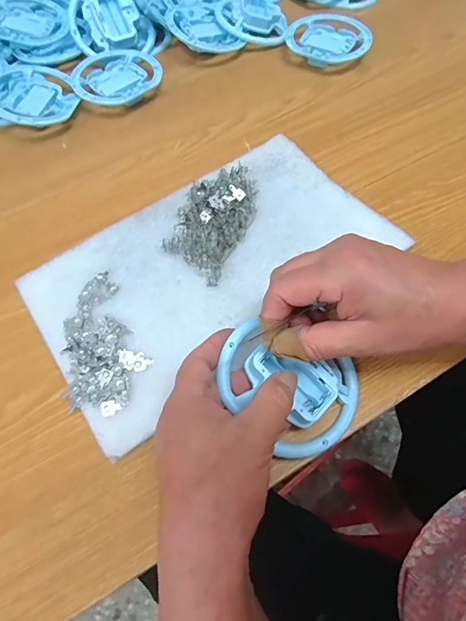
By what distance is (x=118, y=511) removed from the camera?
271 millimetres

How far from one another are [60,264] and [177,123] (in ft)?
0.74

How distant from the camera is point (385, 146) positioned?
44.3cm

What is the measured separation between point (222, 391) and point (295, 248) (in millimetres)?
152

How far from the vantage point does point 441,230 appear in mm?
379

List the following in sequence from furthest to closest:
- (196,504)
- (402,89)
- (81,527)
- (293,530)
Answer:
(402,89) → (293,530) → (81,527) → (196,504)

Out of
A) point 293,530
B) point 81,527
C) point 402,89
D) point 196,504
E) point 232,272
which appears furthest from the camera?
point 402,89

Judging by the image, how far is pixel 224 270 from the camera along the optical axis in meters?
0.35

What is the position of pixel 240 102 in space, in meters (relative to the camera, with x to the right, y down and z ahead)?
(0.009, -0.253, 0.487)

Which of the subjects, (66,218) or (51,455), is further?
(66,218)

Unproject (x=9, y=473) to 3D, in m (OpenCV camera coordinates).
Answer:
(-0.160, 0.117, 0.287)

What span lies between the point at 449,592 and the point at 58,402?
330 mm

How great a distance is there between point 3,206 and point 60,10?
32.9cm

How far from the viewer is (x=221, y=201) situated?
0.38 m

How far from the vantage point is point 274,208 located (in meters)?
0.39

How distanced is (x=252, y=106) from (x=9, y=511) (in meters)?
0.47

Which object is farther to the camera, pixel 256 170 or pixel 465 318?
pixel 256 170

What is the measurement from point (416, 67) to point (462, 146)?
14.7cm

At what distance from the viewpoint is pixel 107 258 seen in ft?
1.19

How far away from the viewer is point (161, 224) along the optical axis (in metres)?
0.38

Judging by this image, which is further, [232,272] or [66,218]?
[66,218]

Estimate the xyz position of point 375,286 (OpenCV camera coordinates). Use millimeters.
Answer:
(81, -13, 228)

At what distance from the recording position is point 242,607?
0.638ft
